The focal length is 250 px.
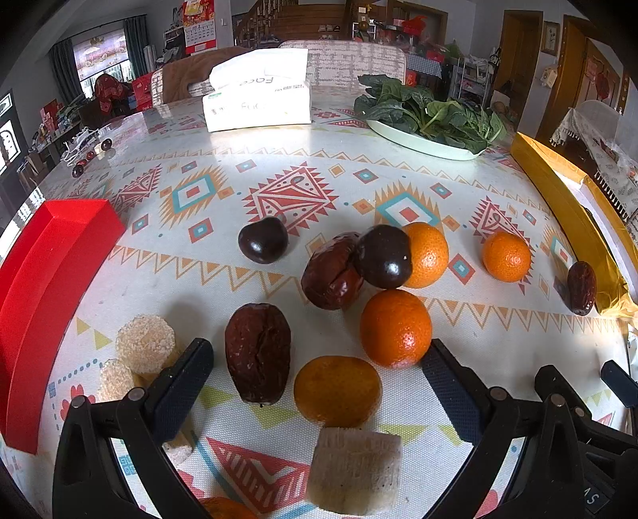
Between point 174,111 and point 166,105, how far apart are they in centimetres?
14.7

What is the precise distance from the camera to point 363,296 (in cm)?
13.1

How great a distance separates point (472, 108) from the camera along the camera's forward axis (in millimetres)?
204

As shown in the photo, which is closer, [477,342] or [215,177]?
[477,342]

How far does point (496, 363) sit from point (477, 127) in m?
0.27

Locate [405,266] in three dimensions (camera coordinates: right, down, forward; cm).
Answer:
(3.6, -0.1, 9.6)

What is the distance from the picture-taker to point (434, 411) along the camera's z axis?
9.3 centimetres

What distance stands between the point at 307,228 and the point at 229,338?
0.09 metres

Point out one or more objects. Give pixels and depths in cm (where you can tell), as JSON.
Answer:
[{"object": "flattish orange fruit", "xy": [338, 390], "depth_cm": 7.7}, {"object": "red box", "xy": [44, 288]}, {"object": "dark red date", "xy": [258, 353], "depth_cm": 8.8}, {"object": "tangerine", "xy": [396, 327], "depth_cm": 8.7}, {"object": "pale block", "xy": [355, 467], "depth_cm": 5.6}]

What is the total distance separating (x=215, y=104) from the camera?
0.772 ft

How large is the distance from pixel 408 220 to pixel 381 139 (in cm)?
14.3

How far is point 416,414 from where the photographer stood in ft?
0.31

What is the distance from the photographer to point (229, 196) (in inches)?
7.26

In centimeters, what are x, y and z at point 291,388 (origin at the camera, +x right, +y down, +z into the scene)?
(-1.2, 5.4, 10.2)

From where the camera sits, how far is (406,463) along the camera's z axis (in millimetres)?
79

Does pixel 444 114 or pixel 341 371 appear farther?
pixel 444 114

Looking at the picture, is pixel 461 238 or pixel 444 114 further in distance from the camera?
pixel 444 114

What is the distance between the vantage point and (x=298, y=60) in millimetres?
224
